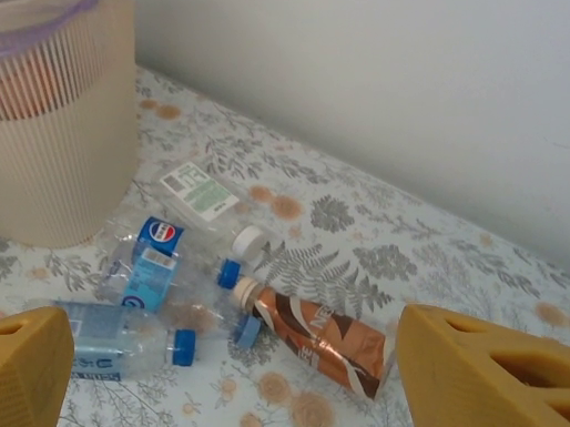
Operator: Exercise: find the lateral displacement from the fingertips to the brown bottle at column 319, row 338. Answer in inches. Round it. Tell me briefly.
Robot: Approximately 3 in to the right.
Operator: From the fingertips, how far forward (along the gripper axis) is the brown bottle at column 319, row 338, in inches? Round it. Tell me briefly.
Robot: Something like 9 in.
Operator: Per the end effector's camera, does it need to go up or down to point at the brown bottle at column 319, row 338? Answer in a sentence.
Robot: Camera frame says down.
